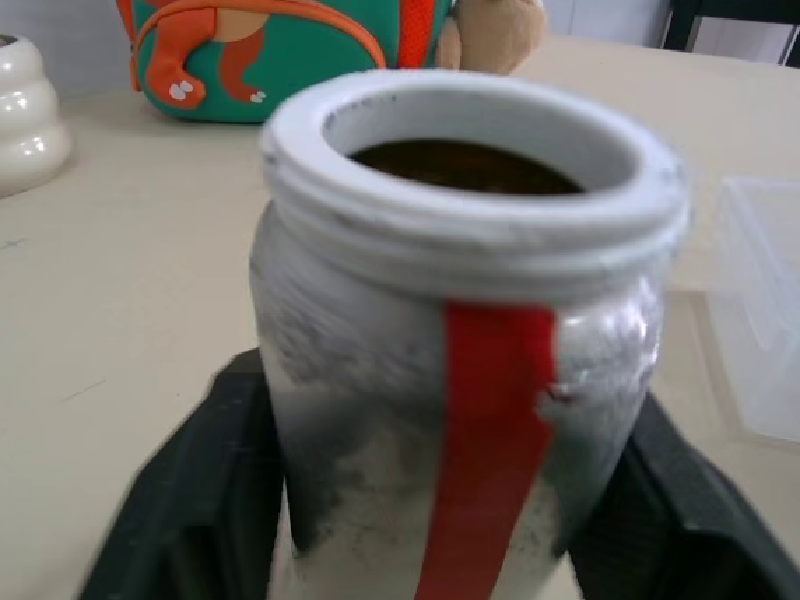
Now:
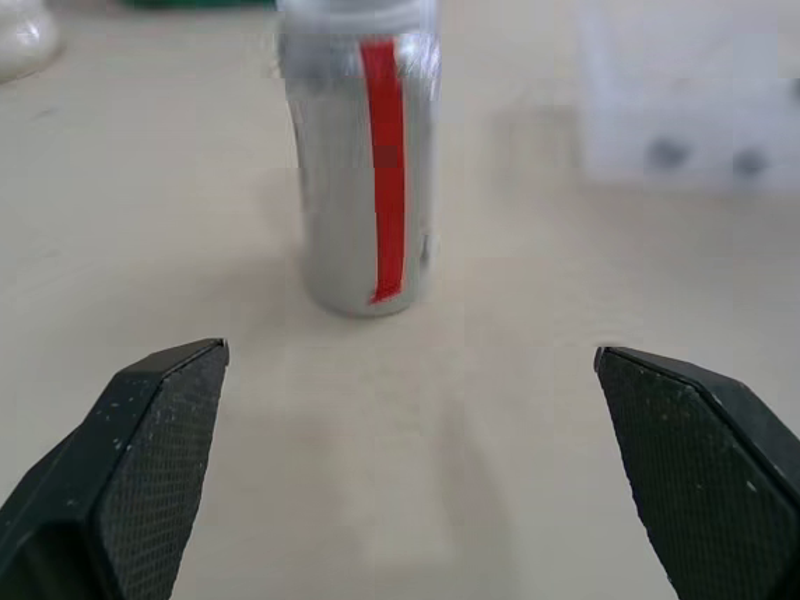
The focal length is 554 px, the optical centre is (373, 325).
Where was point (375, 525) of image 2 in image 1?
out of view
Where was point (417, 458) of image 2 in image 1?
out of view
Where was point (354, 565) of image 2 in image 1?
out of view
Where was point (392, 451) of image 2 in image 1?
out of view
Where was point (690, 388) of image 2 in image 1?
on the gripper
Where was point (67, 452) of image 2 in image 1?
on the gripper
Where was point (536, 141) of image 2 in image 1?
hidden
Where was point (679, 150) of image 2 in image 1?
out of view
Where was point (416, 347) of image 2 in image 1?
out of view
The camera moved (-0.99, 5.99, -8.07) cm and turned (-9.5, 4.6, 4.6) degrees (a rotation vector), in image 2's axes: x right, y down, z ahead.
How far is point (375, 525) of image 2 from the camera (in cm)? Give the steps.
Match in image 1: out of view, so can't triangulate
Depth ≈ 15.6 cm
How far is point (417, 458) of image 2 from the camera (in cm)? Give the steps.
Match in image 1: out of view, so can't triangulate
Depth ≈ 17.1 cm
